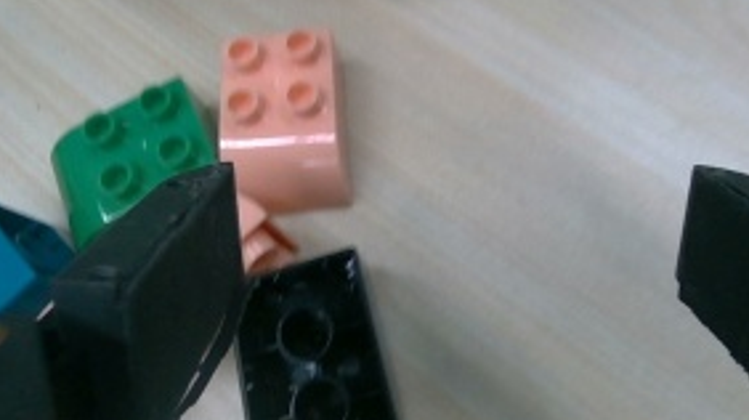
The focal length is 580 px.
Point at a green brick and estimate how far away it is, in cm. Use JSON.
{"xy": [142, 142], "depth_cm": 15.4}
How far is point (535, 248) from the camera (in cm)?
15.5
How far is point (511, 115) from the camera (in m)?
0.170
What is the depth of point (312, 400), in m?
0.126
